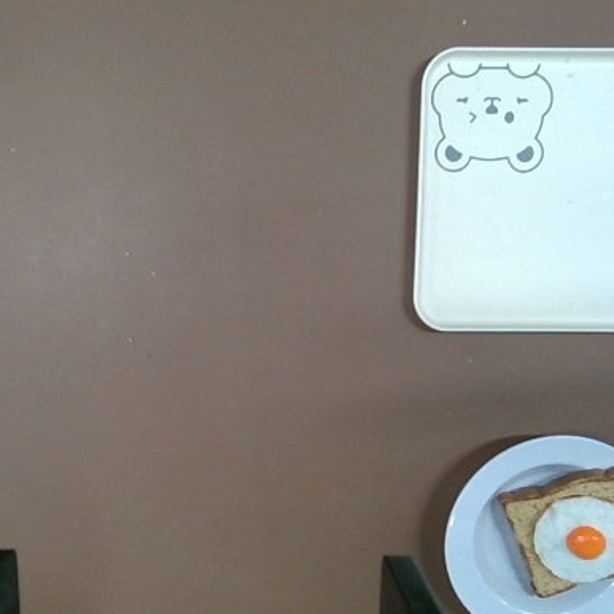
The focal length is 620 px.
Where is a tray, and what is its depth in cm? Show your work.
Position in the image: (581, 190)
Opposite edges: (578, 329), (580, 49)
Size in the image = sqrt((580 - 578)**2 + (329 - 49)**2) = 280 px
Actual size ~ 26.8 cm
Depth = focal length * actual size / size in the image = 620 * 26.8 / 280 = 59.3 cm
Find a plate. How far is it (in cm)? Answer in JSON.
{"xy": [490, 579], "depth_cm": 62.9}
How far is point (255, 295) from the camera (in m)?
0.617
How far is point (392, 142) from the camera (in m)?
0.596
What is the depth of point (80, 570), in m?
0.656
